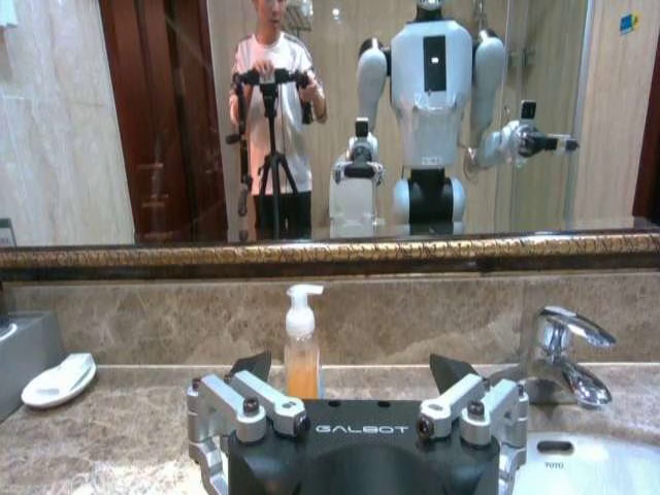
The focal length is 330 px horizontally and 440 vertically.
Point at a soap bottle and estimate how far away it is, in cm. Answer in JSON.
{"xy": [299, 345], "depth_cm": 47.0}
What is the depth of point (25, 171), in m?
0.84
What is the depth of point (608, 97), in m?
1.83
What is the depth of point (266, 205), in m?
1.70
